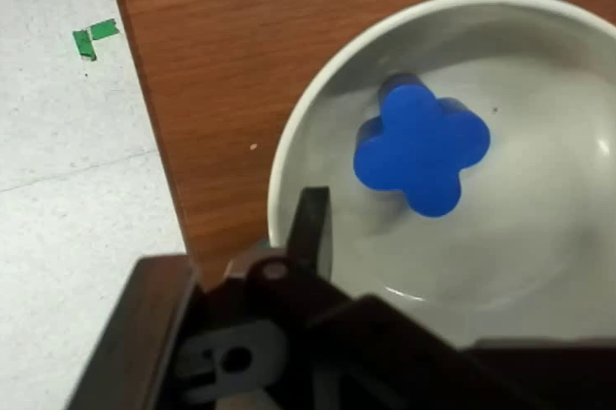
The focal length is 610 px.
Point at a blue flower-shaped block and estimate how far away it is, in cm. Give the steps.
Position in the image: (424, 140)
Edge pixels: (394, 190), (446, 98)
Size in pixels = sqrt((446 - 394)^2 + (190 - 98)^2) = 106 px
Real size: about 3.6 cm
Depth = focal length * real size / size in pixels = 610 * 3.6 / 106 = 20.7 cm
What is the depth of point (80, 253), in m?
1.03
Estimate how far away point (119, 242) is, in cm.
103.2
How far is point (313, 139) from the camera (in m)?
0.20
